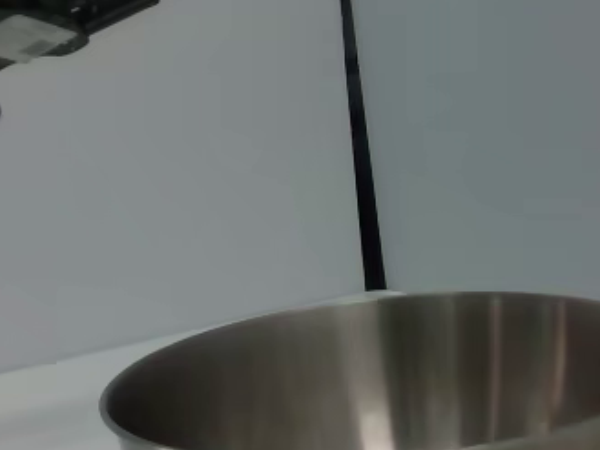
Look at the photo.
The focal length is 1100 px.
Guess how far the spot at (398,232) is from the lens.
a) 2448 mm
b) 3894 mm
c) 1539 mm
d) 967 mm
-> d
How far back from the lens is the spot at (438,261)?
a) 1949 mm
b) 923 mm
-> b
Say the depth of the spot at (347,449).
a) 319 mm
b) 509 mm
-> b
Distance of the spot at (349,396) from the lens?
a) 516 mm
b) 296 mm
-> a
